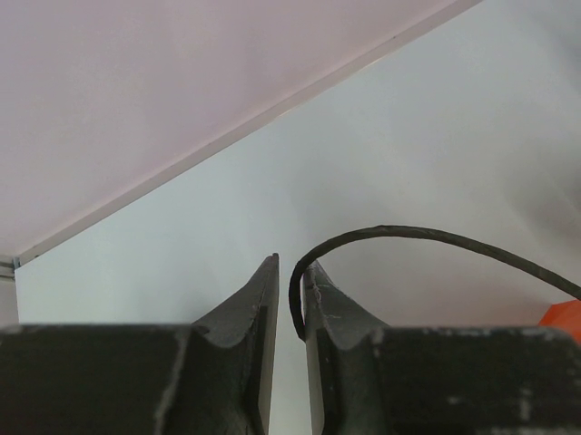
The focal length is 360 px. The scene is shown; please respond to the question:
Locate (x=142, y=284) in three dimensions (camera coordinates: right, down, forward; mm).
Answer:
(-212, 89, 493)

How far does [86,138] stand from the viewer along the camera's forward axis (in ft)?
1.47

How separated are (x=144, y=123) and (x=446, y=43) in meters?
0.41

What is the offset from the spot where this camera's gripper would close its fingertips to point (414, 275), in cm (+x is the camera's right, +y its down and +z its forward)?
(13.7, 4.4, 24.7)

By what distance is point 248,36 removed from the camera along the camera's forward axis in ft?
1.36

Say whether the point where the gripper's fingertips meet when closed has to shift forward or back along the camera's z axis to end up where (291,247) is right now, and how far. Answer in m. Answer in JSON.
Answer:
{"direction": "forward", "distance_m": 0.297}

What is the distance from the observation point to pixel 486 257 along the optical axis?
37.9 centimetres

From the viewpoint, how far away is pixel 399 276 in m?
0.40

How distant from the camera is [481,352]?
3.3cm

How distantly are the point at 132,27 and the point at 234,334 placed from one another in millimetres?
392

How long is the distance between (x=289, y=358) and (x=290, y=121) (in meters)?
0.31

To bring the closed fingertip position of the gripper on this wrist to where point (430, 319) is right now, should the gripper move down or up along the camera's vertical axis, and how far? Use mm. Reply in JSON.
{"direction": "down", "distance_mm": 88}

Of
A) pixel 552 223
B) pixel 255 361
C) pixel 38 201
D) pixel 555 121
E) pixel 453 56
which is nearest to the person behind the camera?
pixel 255 361

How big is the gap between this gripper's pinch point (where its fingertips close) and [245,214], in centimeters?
33.7

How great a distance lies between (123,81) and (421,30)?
39.9 centimetres

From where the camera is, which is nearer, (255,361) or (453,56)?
(255,361)

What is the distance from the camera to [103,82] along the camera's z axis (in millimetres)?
394

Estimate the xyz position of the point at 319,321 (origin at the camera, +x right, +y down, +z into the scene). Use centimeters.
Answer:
(0.6, 2.3, 8.2)

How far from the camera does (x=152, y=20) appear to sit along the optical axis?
35.8 centimetres

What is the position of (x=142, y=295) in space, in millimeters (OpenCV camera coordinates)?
(-208, 104, 488)

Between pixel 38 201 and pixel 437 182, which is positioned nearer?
pixel 437 182

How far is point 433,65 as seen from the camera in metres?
0.46

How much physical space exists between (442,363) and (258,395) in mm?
47

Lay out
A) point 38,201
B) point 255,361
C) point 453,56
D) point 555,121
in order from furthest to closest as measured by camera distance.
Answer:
point 38,201 → point 453,56 → point 555,121 → point 255,361

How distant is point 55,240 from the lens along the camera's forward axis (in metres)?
0.57

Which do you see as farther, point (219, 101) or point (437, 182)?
point (219, 101)

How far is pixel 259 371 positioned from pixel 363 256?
0.36m
